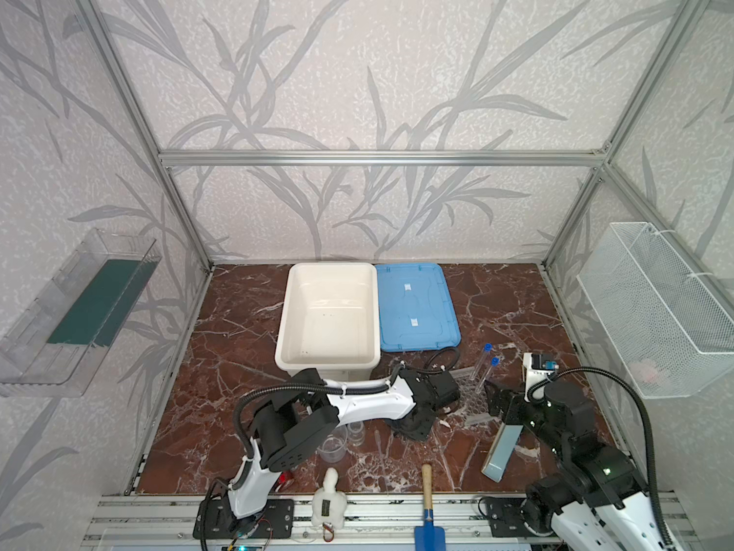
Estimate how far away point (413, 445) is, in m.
0.85
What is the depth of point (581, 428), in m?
0.55
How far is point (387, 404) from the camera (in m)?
0.58
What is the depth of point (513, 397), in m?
0.67
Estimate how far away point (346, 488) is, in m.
0.80
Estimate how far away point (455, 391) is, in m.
0.72
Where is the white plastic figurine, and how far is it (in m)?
(329, 504), 0.737 m
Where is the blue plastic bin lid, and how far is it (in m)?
(425, 319), 1.080 m
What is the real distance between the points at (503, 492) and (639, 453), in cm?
38.6
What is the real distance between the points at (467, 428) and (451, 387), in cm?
24.6
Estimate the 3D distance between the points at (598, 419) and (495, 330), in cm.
33.0
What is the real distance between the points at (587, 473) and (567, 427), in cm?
6.6
